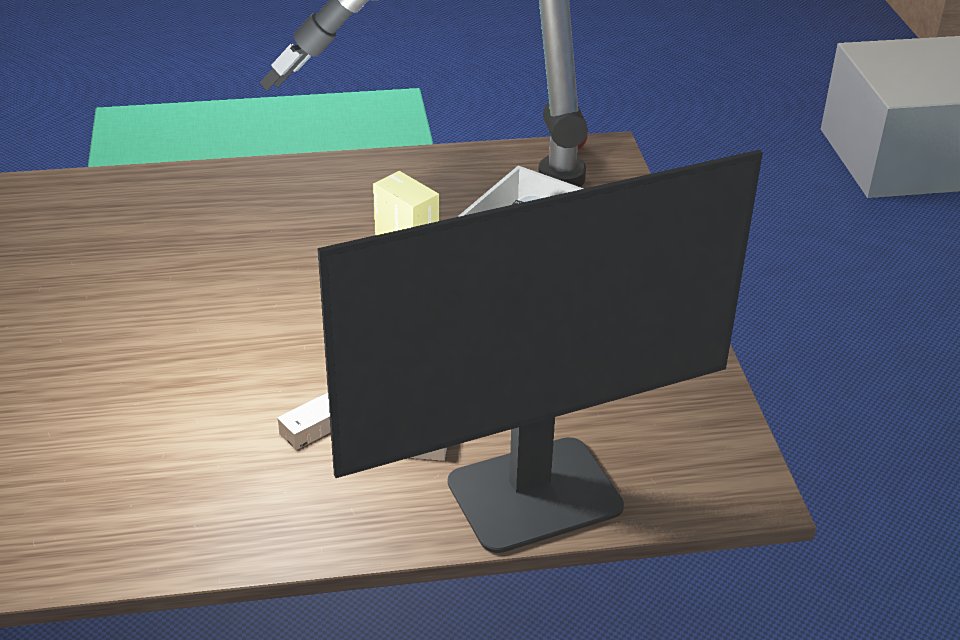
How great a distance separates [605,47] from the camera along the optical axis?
4782 mm

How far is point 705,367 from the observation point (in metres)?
1.93

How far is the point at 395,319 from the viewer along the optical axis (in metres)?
1.64

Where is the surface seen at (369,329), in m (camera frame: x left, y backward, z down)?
(0.134, -1.636, 0.011)

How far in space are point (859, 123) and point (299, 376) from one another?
2475 millimetres

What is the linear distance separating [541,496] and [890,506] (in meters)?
1.41

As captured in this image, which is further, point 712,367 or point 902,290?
point 902,290

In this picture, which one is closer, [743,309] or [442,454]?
[442,454]

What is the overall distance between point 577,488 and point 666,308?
1.012 ft

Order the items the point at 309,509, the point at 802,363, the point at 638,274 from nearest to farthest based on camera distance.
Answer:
the point at 638,274, the point at 309,509, the point at 802,363

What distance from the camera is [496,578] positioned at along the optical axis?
2.87 metres

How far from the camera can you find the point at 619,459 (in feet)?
6.60

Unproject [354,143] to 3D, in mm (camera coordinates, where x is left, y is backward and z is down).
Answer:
(328, -3538, -462)

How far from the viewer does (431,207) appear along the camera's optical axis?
227.7 centimetres

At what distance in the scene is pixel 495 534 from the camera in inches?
73.96

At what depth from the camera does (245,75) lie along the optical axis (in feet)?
15.03

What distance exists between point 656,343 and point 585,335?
12.2 cm

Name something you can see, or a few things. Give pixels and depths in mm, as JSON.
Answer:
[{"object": "monitor", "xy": [531, 333], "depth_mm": 1750}]
